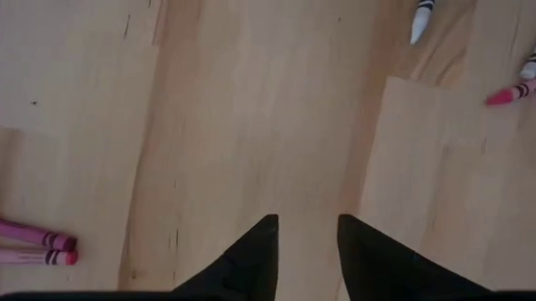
Q1. how far forward must the claw go to be level with the magenta crayon located at 63,240
A1. 2.4 inches

Q2. how far forward must the claw go to be level with the red crayon located at 516,92
A2. 4.0 inches

Q3. to reach the red crayon located at 516,92 do the jaws go right? (Y/N)
A3. Y

Q4. In which direction and by how much should the end effector translate sideways to align with the magenta crayon located at 63,240?
A4. 5.5 inches to the left

